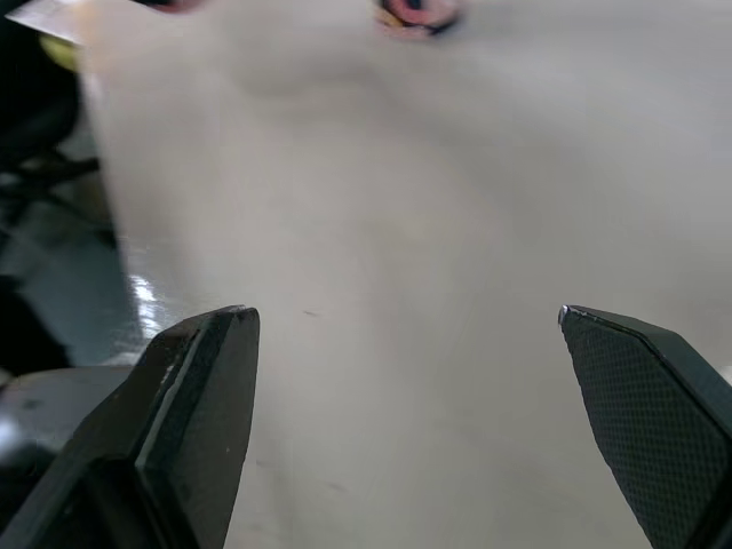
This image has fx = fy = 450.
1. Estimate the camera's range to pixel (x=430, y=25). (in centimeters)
Approximately 31.1 cm.
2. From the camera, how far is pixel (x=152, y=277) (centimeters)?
Approximately 22.2 cm.
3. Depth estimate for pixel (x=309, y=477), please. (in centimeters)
Approximately 13.3 cm.
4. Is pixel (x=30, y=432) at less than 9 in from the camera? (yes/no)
No.
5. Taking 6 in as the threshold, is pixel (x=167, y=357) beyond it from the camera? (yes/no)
No.
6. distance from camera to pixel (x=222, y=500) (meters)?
Approximately 0.070 m.
